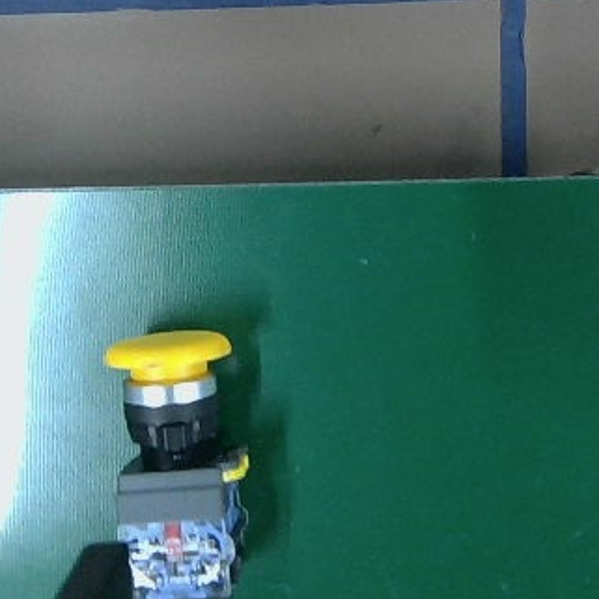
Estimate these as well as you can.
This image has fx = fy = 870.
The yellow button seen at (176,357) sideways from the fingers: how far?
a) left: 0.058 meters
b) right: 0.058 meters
a
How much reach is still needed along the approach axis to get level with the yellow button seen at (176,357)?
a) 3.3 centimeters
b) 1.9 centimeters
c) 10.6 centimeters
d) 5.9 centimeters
c
